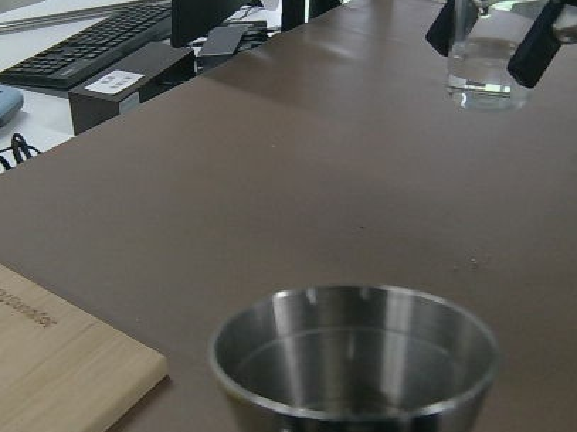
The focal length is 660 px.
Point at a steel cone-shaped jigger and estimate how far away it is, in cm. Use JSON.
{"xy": [356, 387], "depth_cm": 17.0}
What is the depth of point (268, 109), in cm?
80.9
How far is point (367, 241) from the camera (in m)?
0.590
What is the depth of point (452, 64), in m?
0.326
